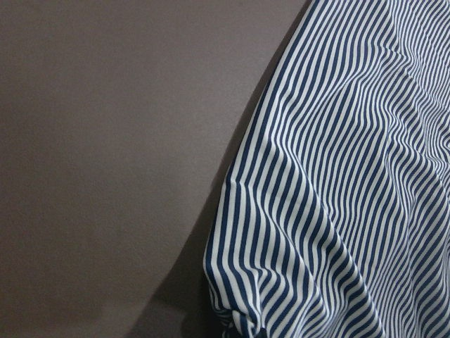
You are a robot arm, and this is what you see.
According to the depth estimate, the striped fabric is 0.227 m from the camera.
